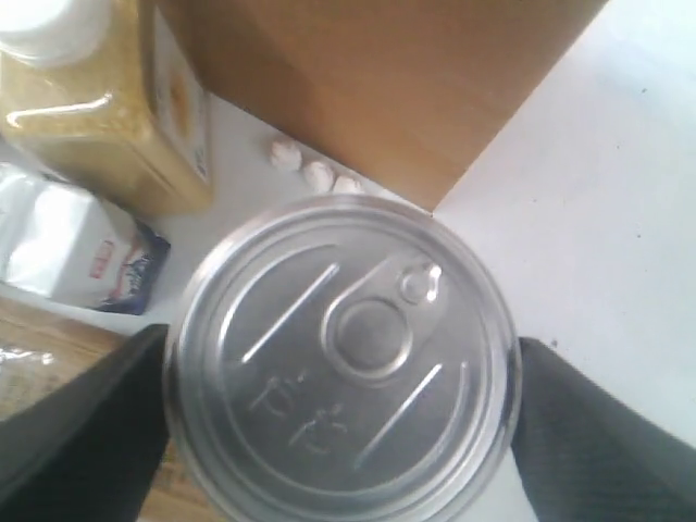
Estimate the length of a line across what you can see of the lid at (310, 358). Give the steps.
Actual size ~ 7.4 cm
Edges: (166, 358), (518, 358)
Size in the image = 518 - 166 = 352 px
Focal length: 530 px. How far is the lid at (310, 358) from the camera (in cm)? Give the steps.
Distance from the camera = focal length * actual size / size in the image = 530 * 7.4 / 352 = 11.1 cm
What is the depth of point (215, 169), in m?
0.329
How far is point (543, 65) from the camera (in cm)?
15.6
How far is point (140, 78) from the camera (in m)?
0.205
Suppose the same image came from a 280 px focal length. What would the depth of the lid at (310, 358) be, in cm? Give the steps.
Distance from the camera = focal length * actual size / size in the image = 280 * 7.4 / 352 = 5.9 cm
